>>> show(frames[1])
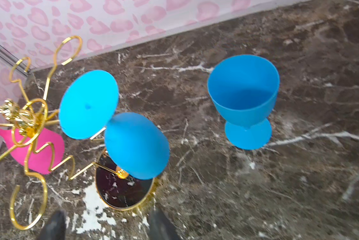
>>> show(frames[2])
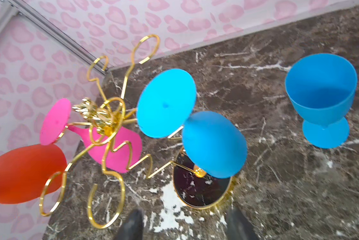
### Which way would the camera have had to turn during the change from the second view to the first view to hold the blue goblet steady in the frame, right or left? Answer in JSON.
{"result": "left"}

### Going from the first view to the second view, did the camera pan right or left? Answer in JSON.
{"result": "left"}

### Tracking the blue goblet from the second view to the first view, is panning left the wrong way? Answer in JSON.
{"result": "no"}

